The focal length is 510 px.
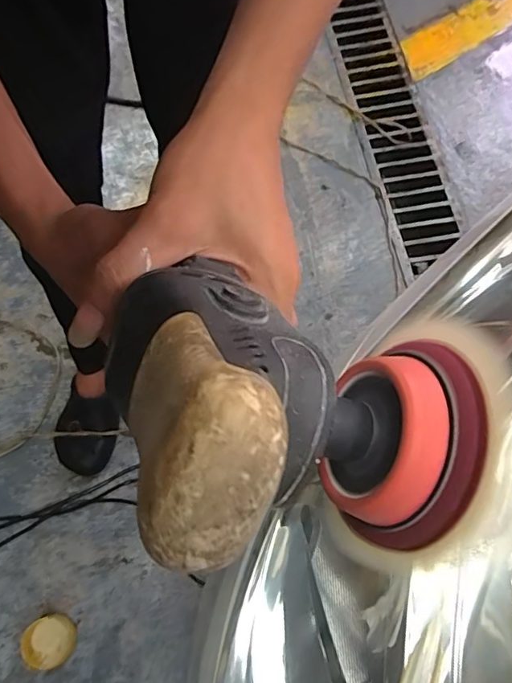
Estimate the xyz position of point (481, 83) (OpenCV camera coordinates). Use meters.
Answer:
(0.636, -0.720, 1.518)

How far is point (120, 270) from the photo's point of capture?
0.228 meters

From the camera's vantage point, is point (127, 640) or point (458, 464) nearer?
point (458, 464)

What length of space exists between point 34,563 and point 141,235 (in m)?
0.931

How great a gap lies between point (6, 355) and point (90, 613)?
0.560m

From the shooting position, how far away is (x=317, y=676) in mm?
420

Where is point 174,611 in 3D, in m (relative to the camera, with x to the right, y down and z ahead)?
(-0.149, 0.495, 0.885)

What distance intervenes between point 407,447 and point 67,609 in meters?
0.908

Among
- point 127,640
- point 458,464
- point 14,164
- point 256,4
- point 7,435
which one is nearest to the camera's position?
point 458,464

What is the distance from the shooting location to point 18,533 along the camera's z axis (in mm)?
989

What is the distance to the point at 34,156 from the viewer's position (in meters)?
0.342

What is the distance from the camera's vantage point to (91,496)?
966 mm

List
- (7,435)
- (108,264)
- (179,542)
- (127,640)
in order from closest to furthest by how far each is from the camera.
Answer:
(179,542), (108,264), (127,640), (7,435)

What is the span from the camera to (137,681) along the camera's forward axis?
2.745ft

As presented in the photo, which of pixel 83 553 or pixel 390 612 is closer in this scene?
pixel 390 612

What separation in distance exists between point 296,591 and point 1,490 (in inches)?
31.27

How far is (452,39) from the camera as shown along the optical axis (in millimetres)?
1570

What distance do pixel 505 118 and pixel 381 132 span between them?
359mm

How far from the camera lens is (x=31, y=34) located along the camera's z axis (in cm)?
51.1

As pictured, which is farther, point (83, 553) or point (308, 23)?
point (83, 553)

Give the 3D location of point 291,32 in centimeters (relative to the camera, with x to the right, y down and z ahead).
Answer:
(1.7, -14.7, 25.8)

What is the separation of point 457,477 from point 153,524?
0.372ft

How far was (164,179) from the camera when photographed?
0.799 feet
